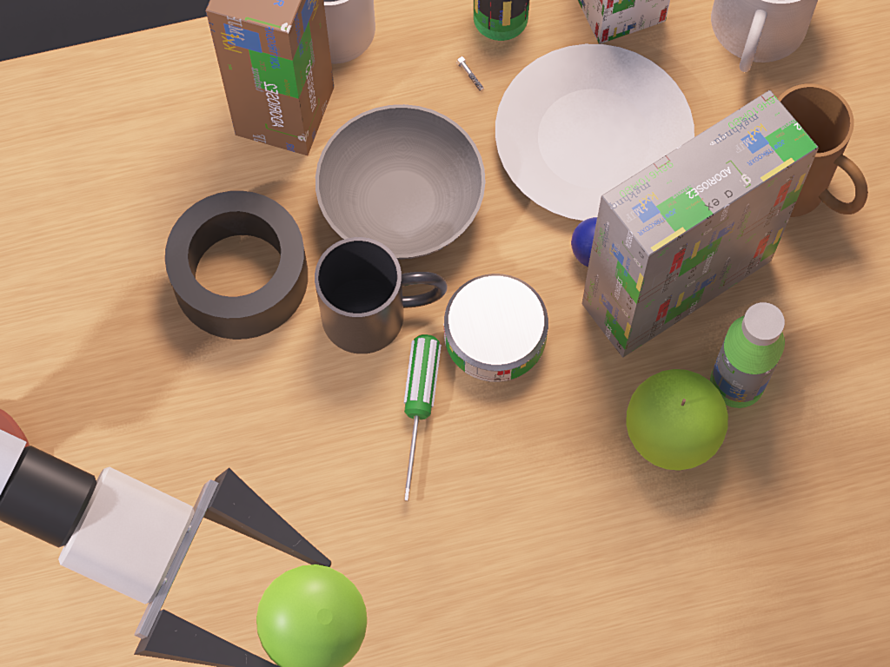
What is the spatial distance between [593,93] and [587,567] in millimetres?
421

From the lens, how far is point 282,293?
1463 mm

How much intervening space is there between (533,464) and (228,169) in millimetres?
369

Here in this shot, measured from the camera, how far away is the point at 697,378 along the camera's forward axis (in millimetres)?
1419

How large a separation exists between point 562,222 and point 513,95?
122 mm

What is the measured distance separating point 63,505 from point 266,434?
0.441 m

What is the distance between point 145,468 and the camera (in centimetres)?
146.0

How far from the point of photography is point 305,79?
146.8 cm

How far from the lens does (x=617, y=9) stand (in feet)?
5.093

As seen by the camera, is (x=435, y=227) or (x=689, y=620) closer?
(x=689, y=620)

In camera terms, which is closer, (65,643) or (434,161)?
(65,643)

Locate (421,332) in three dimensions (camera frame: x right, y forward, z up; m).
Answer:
(-0.019, 1.502, 0.001)

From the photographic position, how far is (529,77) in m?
1.570

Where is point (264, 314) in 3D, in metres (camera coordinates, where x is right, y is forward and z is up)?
(-0.146, 1.464, 0.015)

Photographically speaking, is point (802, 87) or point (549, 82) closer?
point (802, 87)

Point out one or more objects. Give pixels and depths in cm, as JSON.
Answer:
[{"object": "plate", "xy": [587, 125], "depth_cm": 156.6}, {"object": "bottle", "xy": [749, 355], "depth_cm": 137.9}]

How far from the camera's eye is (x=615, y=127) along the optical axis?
156.5cm

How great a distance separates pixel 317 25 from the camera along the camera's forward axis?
57.29 inches
